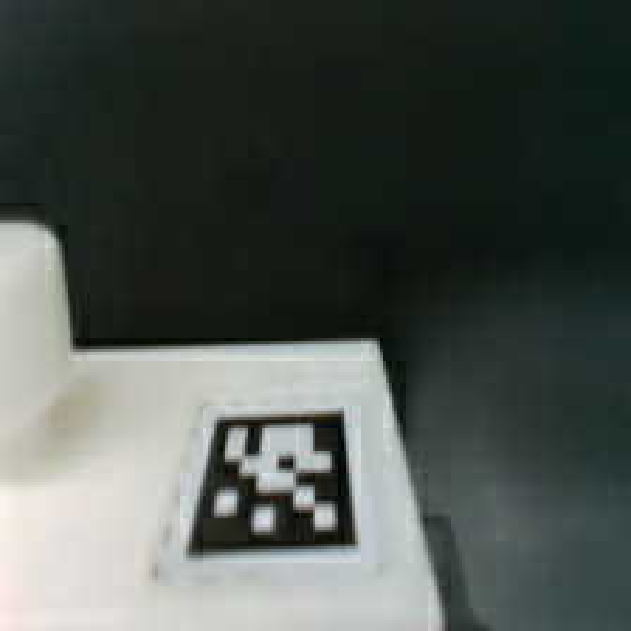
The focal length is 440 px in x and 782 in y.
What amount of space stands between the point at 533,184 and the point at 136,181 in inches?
3.17

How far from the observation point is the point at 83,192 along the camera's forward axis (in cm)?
9.0

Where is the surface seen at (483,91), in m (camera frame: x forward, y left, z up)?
(0.089, -0.032, 0.024)

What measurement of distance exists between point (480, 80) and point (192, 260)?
0.061 m

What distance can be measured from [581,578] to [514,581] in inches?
0.64

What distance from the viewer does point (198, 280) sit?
3.66 inches

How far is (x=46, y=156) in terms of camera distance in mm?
88

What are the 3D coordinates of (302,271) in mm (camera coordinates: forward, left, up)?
(93, 4, 5)

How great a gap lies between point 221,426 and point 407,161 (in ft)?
0.155

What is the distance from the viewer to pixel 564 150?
0.298 ft

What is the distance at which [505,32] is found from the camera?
0.087m

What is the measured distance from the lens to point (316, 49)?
0.284 feet

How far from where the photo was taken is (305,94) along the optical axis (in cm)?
8.8

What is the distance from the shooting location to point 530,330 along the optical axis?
0.096 m

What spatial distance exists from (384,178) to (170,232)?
0.145 feet

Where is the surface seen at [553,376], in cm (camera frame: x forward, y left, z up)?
(9.8, -5.1, -0.8)

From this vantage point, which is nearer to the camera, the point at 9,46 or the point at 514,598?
the point at 9,46

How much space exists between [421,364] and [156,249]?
5.8 cm

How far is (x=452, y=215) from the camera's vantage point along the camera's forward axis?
0.092m
